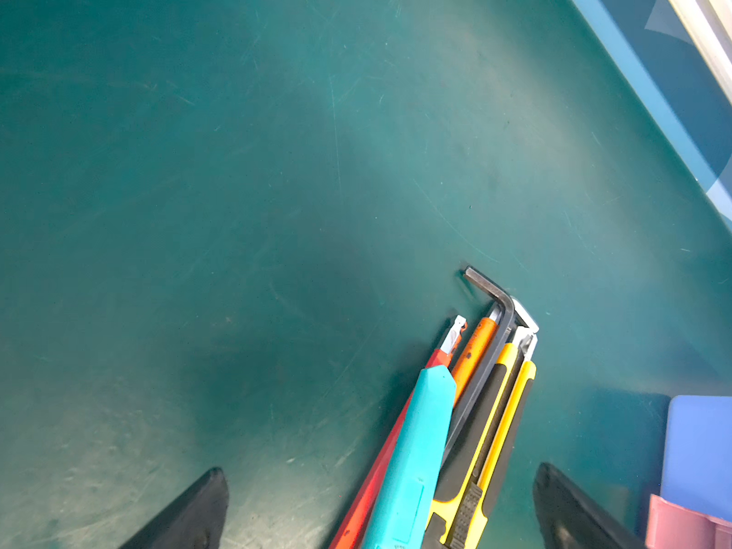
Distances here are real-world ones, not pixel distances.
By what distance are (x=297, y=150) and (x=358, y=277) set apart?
75 millimetres

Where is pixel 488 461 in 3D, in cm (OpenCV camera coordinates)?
(6.9, 9.8, 16.4)

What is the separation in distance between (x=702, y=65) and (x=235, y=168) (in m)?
0.484

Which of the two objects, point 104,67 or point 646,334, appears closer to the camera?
point 104,67

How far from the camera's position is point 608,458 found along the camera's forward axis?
229 millimetres

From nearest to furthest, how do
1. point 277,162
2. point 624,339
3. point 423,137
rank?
point 277,162 < point 423,137 < point 624,339

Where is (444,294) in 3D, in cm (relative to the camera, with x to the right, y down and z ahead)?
(5.1, 1.3, 19.7)

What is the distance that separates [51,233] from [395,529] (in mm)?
185

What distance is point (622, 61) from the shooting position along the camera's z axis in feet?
1.153

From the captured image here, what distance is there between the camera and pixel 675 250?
0.333m

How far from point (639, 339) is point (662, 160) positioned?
225 mm

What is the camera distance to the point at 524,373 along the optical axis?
19.0 centimetres

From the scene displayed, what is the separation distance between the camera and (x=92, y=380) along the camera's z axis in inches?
4.90

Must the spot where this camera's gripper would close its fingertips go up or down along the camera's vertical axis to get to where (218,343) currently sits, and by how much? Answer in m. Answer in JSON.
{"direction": "up", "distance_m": 0.026}

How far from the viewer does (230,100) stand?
169 millimetres

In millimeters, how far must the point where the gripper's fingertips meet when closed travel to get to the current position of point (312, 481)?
74

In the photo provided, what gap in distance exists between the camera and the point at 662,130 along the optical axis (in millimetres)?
373

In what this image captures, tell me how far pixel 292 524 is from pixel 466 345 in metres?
0.130

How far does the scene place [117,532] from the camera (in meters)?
0.117

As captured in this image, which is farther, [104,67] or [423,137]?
[423,137]

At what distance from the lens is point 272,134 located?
0.174 metres

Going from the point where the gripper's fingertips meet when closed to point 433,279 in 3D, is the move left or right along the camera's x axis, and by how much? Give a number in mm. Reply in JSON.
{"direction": "right", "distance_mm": 40}

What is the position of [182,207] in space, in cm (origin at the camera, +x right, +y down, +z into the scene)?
(-8.5, -2.9, 14.9)

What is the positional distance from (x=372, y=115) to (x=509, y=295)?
144mm

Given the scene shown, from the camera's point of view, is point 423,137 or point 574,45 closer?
point 423,137

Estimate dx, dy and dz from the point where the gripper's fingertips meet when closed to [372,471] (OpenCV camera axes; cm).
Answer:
(0.0, 4.1, 6.5)

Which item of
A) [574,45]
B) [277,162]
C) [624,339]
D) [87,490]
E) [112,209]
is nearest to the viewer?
[87,490]
